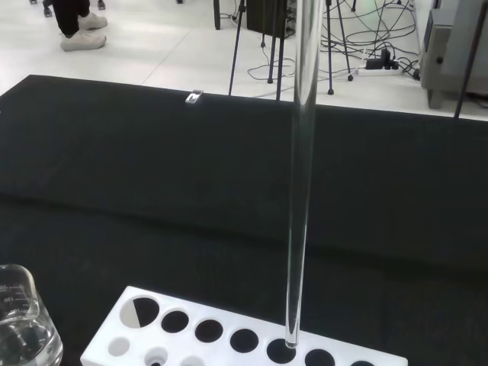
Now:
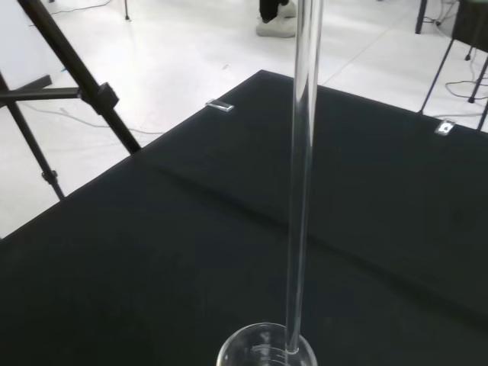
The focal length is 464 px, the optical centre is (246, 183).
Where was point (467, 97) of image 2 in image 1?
[266, 79]
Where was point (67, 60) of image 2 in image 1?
out of view
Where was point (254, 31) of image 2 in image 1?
[59, 48]
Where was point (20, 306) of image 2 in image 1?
out of view
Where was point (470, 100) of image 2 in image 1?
[268, 81]
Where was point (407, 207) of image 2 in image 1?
[159, 164]
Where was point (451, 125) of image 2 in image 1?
[196, 94]
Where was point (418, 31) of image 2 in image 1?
[218, 27]
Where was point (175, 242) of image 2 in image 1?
out of view
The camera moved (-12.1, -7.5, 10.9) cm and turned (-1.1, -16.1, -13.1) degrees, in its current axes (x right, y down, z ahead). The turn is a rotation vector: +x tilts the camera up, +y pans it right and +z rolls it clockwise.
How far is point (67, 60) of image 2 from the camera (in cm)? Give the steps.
Match in image 1: out of view, so can't triangulate
Estimated depth ≈ 60.8 cm
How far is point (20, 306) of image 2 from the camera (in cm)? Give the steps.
Match in image 1: out of view, so can't triangulate
Estimated depth ≈ 47.0 cm
